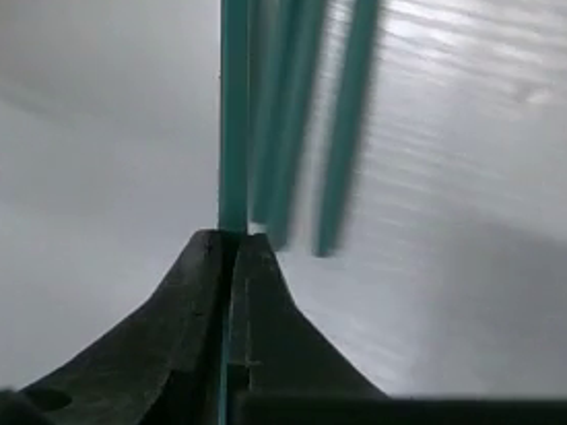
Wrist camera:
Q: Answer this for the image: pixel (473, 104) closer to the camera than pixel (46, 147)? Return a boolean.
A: true
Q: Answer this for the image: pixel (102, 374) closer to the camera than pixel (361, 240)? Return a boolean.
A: true
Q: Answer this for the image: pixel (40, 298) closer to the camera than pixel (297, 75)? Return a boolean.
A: false
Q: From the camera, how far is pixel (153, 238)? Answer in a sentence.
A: The range from the camera to pixel (153, 238) is 10.6 inches.
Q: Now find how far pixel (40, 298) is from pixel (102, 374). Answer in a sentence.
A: The distance of pixel (102, 374) from pixel (40, 298) is about 8.8 inches.
